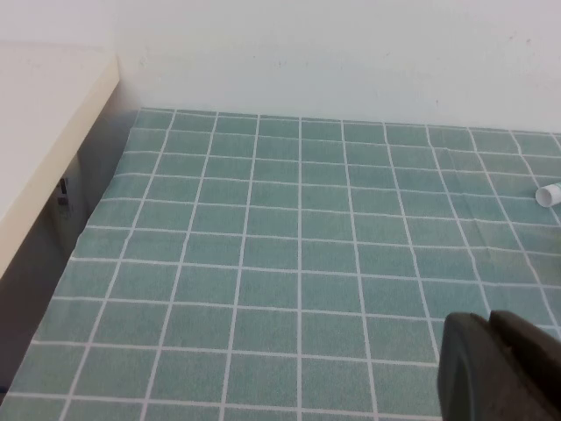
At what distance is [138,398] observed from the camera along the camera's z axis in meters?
0.327

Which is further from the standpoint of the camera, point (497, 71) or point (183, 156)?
point (497, 71)

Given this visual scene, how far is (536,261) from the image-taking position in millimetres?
446

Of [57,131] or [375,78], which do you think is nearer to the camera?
[57,131]

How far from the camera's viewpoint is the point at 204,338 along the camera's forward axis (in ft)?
1.198

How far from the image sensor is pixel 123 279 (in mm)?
404

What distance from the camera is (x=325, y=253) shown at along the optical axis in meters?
0.438

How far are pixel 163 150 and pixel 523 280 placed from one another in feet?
1.166

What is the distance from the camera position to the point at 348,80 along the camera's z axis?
0.589 m

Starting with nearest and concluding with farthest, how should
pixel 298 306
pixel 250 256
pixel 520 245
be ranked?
pixel 298 306 → pixel 250 256 → pixel 520 245

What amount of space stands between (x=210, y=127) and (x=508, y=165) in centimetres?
32.0

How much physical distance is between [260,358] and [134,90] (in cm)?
37.7

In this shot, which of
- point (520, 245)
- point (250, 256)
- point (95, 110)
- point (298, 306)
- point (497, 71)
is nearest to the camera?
point (298, 306)

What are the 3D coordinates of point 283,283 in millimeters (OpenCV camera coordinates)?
(0, 52, 409)

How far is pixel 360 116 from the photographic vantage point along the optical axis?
616 mm

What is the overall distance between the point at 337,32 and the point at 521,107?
8.94 inches

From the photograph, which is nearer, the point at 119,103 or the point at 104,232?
the point at 104,232

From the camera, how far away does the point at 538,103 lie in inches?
23.72

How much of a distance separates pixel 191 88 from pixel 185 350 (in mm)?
340

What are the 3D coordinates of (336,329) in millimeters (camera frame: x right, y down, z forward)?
(37, 80, 378)

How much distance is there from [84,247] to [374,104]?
35.2 centimetres

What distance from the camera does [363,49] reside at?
56.8 cm

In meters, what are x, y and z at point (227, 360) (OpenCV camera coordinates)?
(-0.037, 0.095, 0.352)
